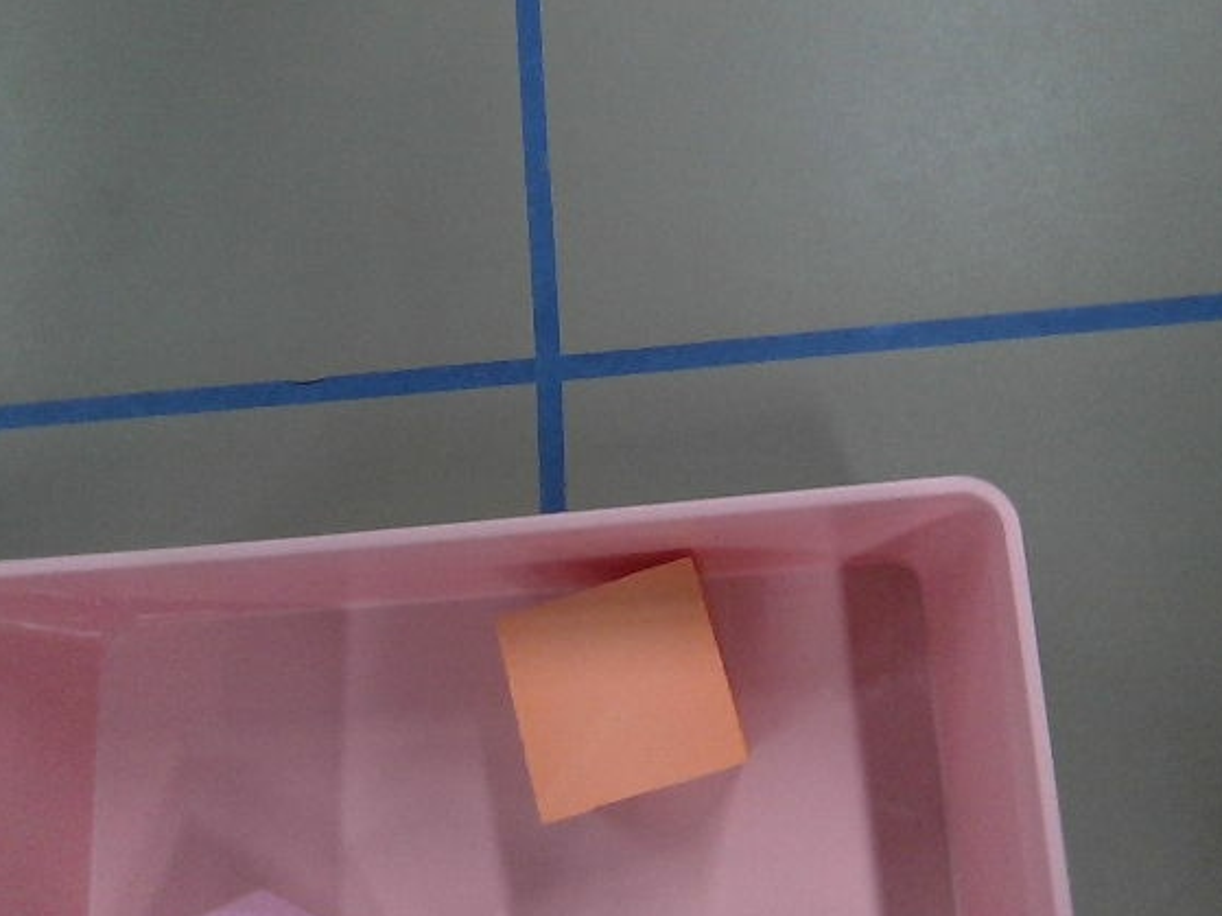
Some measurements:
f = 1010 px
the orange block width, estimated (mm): 62
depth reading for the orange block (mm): 297
